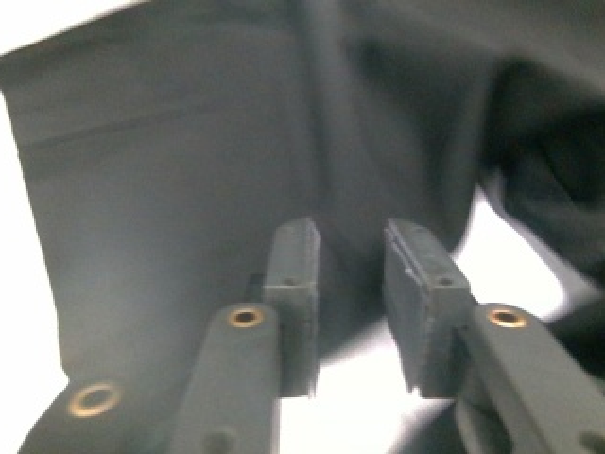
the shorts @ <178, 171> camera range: 14.5 cm.
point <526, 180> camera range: 12.6 cm.
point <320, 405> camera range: 11.3 cm.
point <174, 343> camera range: 11.0 cm.
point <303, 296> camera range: 7.1 cm.
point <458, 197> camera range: 12.5 cm.
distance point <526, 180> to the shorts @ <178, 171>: 11.5 cm.
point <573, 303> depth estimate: 9.9 cm.
